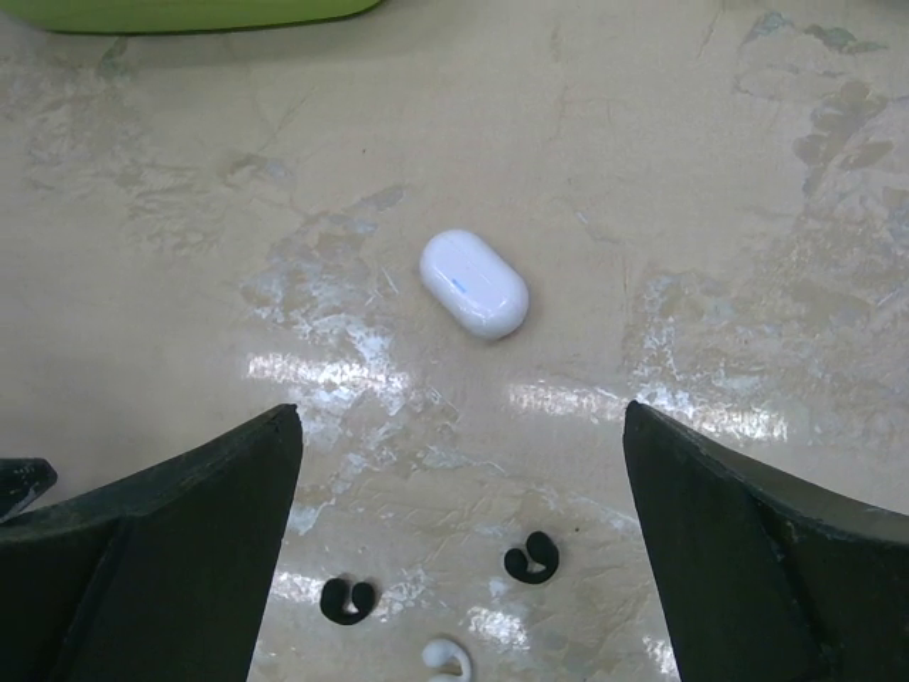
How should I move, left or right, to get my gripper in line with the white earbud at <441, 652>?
Left

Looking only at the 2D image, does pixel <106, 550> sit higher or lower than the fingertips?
Lower

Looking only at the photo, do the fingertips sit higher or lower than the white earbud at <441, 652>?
Higher

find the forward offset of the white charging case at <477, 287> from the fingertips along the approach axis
Approx. 12.7 centimeters

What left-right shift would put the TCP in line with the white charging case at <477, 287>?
Right by 0.7 centimeters

